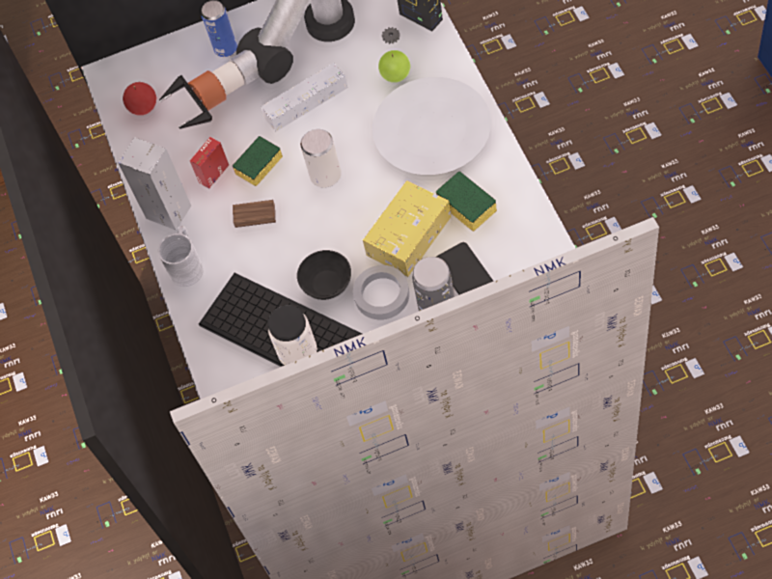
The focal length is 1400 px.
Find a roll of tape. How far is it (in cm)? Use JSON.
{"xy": [379, 274], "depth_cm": 273.5}
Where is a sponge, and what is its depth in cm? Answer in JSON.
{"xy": [467, 201], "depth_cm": 276.4}
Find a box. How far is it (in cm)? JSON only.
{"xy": [209, 162], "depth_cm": 285.0}
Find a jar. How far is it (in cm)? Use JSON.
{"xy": [431, 282], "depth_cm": 256.7}
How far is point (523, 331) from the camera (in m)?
2.30
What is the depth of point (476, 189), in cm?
277.5
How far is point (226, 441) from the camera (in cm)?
222.5
